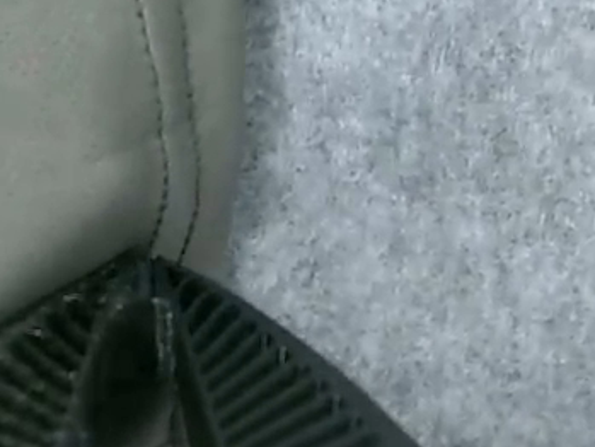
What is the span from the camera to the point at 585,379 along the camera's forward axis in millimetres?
160

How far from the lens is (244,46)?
0.129m

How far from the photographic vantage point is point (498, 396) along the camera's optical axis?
15.6 centimetres

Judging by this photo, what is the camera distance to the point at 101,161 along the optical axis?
0.120m

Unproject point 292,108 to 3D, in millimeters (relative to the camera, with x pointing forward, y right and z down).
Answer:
(139, -1, -21)

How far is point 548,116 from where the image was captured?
153 mm

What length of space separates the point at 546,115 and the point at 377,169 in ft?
0.115

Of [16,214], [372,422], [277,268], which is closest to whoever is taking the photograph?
[372,422]

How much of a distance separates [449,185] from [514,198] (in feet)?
0.044

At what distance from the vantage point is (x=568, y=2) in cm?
15.2

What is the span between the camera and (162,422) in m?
0.127

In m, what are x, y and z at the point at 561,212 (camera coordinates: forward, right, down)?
(0.156, 0.050, -0.002)

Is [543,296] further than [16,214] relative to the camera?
Yes

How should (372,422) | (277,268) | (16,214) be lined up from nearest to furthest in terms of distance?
(372,422), (16,214), (277,268)

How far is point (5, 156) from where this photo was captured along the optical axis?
4.61 inches

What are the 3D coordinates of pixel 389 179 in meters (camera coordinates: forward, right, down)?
(0.145, 0.017, -0.008)

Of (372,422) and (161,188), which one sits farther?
(161,188)

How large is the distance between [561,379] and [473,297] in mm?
25

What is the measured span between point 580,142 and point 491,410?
0.054 meters

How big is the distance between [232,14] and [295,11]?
0.016 meters

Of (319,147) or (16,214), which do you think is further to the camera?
(319,147)

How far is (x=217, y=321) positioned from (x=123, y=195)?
2.6 centimetres

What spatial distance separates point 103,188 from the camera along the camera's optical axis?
12.0cm
